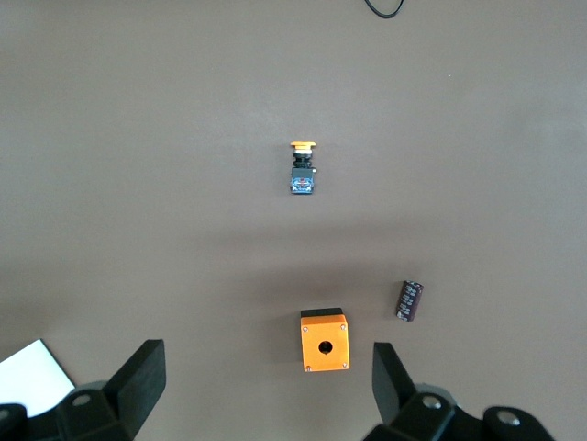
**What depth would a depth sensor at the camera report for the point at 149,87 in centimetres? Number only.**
55.6

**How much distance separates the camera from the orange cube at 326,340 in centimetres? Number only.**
55.2

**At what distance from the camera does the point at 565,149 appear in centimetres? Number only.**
57.1

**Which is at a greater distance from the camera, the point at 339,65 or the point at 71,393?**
point at 339,65

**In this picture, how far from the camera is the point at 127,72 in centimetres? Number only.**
55.3

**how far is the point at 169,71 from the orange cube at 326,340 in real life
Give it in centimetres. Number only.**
48.6

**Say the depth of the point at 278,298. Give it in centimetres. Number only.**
60.6

